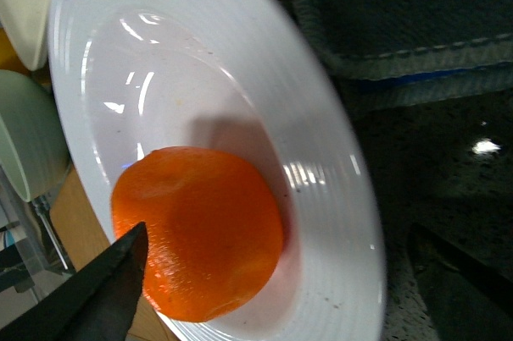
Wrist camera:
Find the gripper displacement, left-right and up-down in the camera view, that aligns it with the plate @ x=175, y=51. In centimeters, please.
3.8 left and 3.4 up
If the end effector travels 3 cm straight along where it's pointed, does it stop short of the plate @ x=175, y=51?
yes
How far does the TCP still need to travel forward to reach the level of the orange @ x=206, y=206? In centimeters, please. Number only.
1.6
